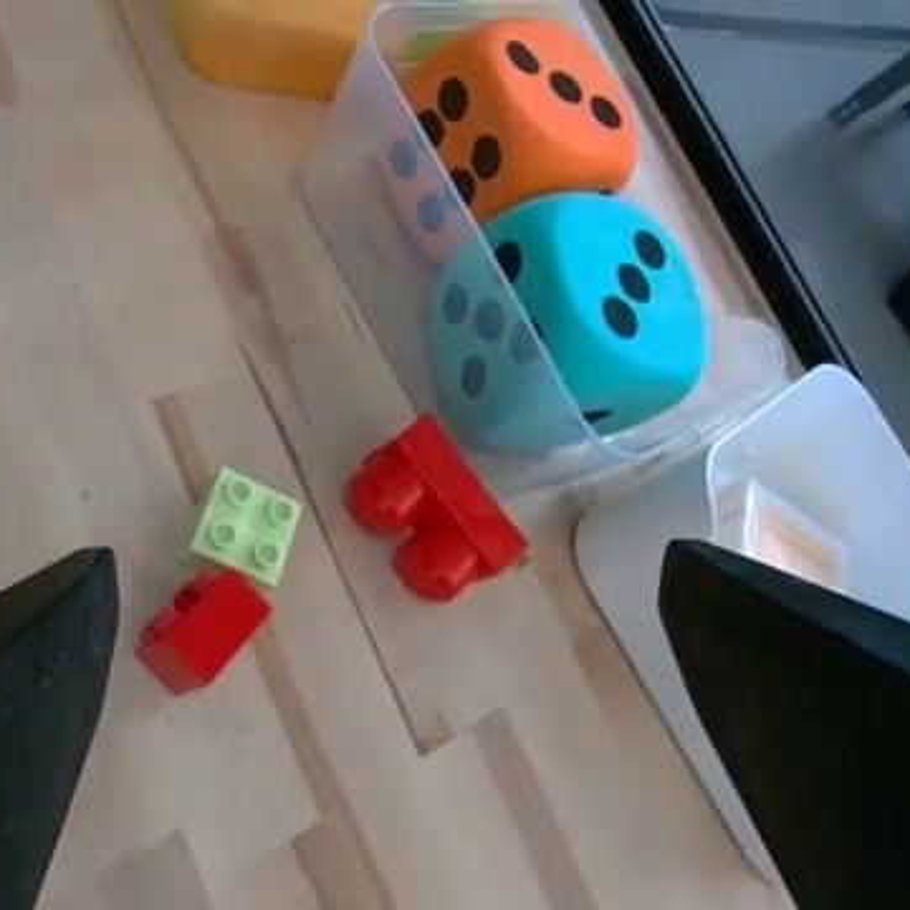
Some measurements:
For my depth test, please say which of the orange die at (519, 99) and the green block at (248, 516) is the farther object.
the orange die
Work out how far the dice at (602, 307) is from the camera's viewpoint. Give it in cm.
approx. 29.6 centimetres
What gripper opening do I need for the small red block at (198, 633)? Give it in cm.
approx. 2.4 centimetres
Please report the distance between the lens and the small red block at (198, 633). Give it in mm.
approx. 242 millimetres
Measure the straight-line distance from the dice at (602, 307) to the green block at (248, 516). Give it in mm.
approx. 147 millimetres
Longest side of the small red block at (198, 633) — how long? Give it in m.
approx. 0.041 metres
